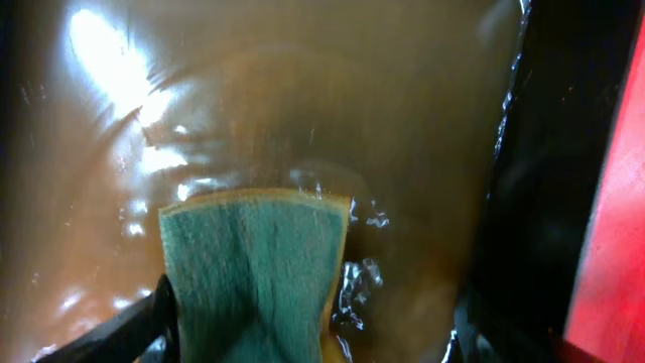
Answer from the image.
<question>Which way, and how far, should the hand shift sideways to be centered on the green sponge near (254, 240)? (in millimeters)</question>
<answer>19 mm to the left</answer>
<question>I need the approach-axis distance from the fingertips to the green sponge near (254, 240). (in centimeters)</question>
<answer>0.8 cm</answer>
